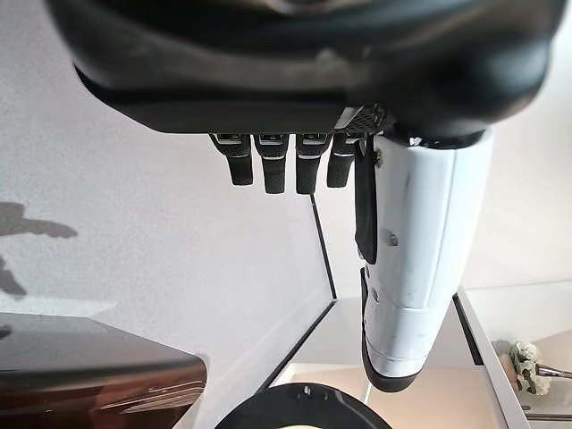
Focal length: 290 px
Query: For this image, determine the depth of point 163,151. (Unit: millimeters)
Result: 776
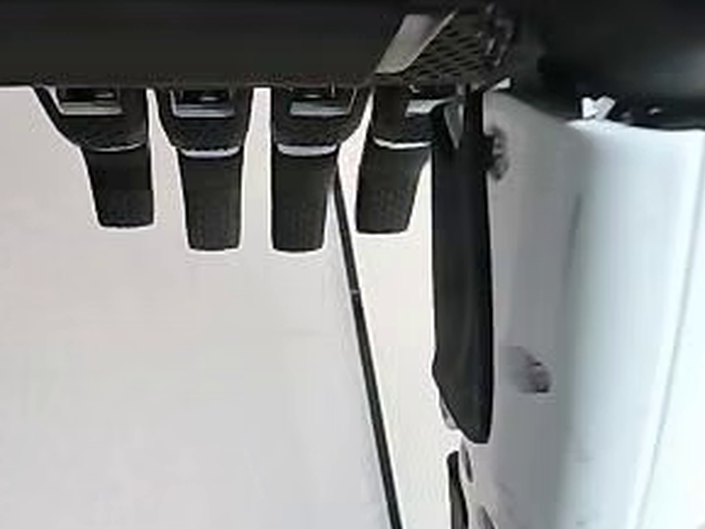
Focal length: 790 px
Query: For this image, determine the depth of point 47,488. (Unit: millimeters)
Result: 773
